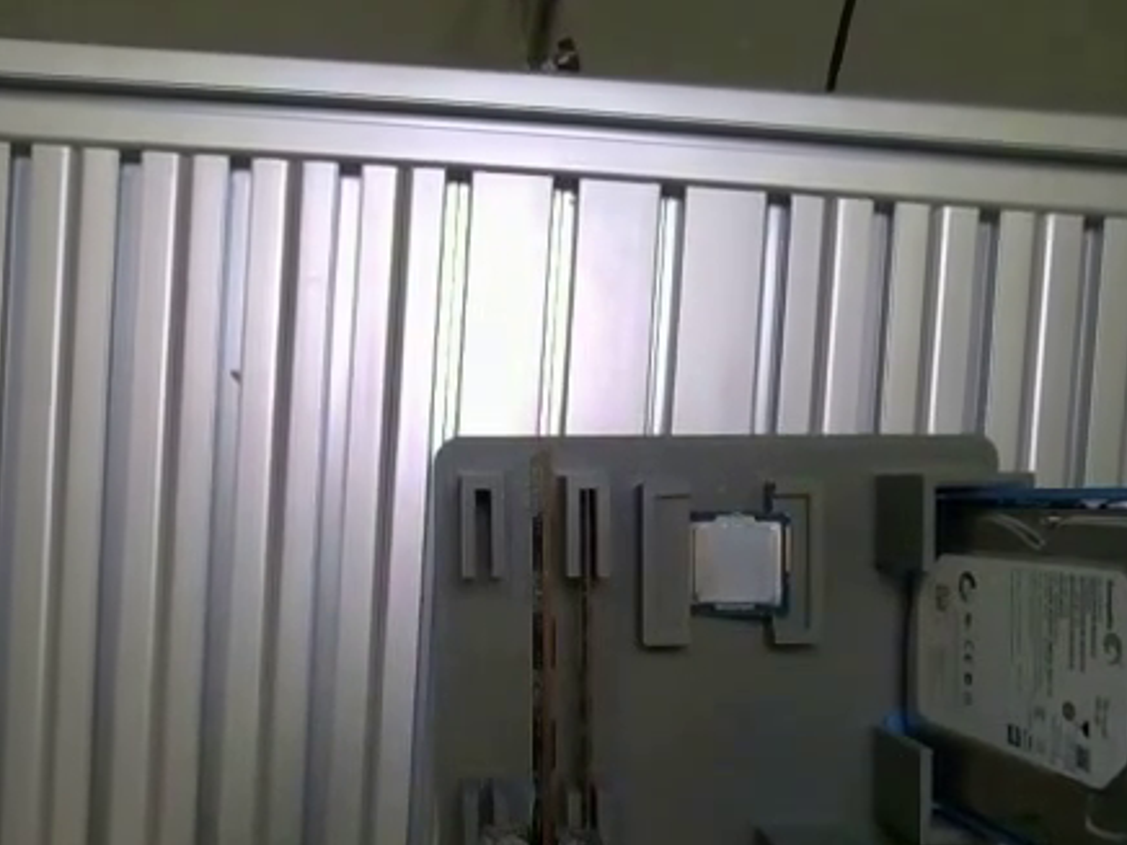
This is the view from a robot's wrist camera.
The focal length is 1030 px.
Moving the tray located at 673,766 over to the hard drive requires a horizontal shift in the frame to the right.
If the small square silver processor chip were picked up and set down at the hard drive, it would have traveled across the image to the right.
The way the small square silver processor chip must go, vertically in the frame, to land at the tray located at 673,766 is down.
